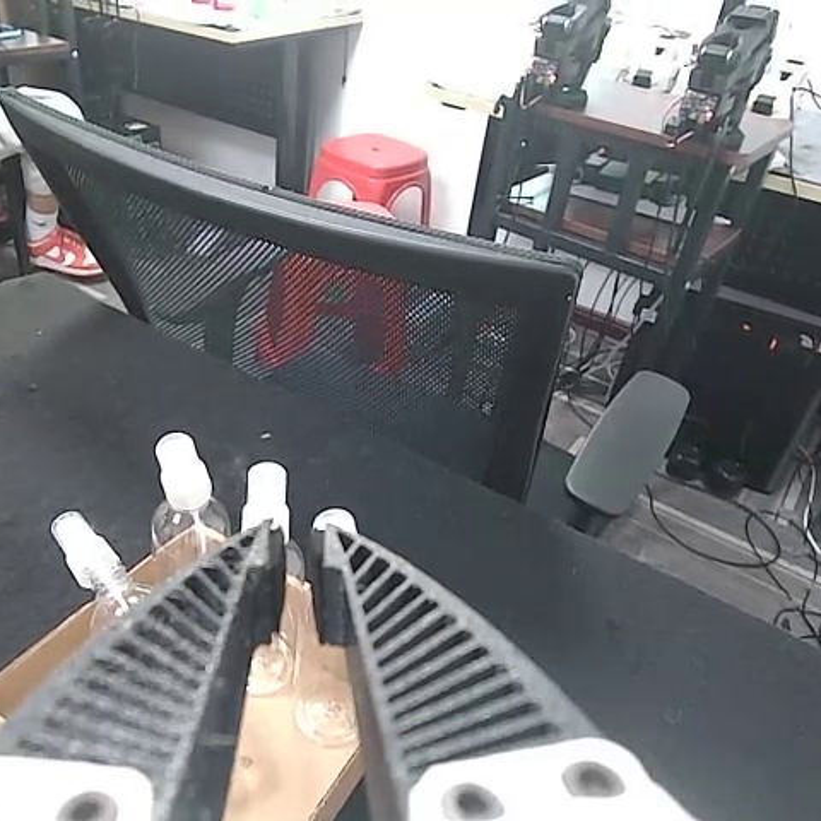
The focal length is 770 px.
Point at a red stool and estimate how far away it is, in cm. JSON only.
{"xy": [380, 170], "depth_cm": 180.0}
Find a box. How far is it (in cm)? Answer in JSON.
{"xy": [284, 779], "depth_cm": 36.7}
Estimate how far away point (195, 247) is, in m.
0.527
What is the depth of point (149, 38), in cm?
214.3
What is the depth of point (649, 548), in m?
1.337
